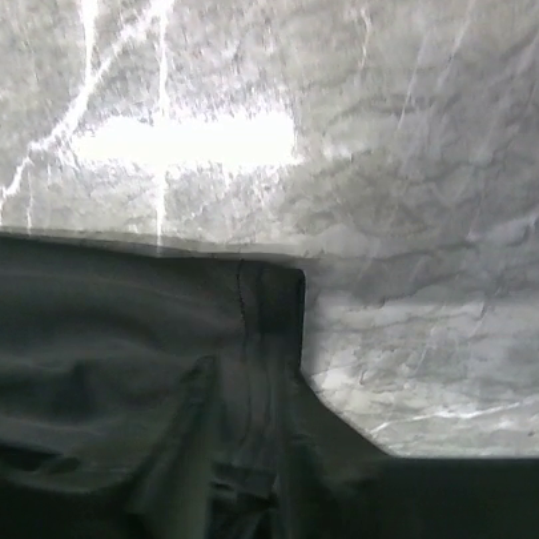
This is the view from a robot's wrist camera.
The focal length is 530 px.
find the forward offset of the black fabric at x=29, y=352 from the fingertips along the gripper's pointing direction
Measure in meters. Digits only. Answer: 0.036
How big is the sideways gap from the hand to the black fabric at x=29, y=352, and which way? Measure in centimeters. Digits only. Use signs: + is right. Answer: -8.9
